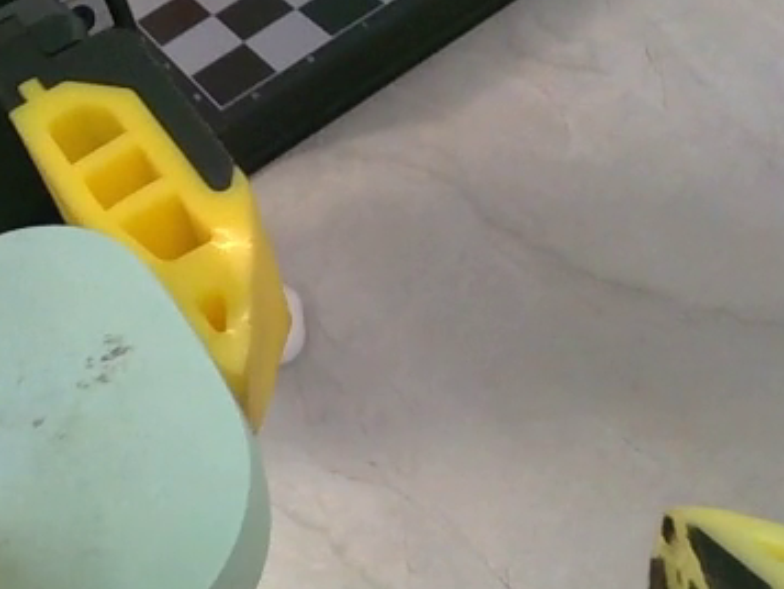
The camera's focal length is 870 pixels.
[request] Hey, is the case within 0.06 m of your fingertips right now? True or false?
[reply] True.
